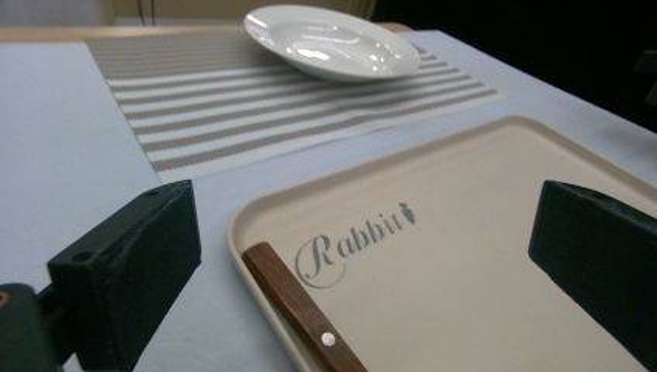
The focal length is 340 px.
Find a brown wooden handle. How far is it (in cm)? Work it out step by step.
Pixel: (299, 306)
Edge pixels: (290, 323), (315, 303)
Apparent size = sqrt((315 - 290)**2 + (323 - 303)**2) = 32 px
Physical size ~ 1.5 cm
Distance = focal length * physical size / apparent size = 340 * 1.5 / 32 = 15.9 cm
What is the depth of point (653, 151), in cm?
42.5
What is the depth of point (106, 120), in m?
0.25
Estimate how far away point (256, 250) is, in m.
0.18
